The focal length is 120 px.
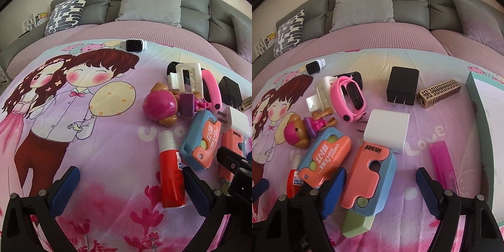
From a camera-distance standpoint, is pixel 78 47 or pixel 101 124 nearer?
pixel 101 124

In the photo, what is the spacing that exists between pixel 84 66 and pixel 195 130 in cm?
21.4

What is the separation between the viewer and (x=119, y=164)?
111 millimetres

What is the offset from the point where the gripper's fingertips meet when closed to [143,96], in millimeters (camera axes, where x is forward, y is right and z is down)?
(29, 20, -83)

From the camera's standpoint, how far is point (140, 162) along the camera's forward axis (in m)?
0.112

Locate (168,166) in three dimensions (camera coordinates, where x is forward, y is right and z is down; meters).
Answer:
(0.094, 0.037, 0.035)

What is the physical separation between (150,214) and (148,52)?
291 mm

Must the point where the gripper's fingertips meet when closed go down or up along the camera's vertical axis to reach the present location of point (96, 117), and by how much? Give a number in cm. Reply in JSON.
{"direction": "up", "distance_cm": 5.4}

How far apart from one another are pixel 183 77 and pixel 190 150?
4.04 inches

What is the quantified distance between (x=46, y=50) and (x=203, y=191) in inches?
30.11

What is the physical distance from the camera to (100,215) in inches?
3.29

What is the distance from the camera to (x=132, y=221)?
0.263 feet

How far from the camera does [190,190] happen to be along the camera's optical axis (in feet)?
0.260

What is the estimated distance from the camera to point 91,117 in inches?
5.62

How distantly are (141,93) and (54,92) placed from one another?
0.143 meters

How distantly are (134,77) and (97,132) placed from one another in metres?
0.105

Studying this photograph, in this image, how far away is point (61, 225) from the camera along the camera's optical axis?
7.4cm

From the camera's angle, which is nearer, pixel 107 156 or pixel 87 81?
pixel 107 156

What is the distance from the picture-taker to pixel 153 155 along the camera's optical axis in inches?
4.55

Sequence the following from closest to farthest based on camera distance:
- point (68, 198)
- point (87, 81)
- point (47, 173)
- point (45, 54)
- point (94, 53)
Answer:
point (68, 198), point (47, 173), point (87, 81), point (94, 53), point (45, 54)

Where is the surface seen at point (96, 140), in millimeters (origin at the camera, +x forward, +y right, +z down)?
(125, -32, 16)

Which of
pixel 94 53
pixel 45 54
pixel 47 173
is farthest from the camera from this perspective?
pixel 45 54

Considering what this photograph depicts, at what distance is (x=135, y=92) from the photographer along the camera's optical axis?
161 mm

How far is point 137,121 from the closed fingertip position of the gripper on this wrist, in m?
0.050

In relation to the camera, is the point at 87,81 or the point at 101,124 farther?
the point at 87,81

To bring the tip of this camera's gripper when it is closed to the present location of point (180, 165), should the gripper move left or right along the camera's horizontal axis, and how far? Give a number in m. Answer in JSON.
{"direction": "right", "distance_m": 0.044}

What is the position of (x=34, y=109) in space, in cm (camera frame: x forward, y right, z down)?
(15.5, -15.1, -3.1)
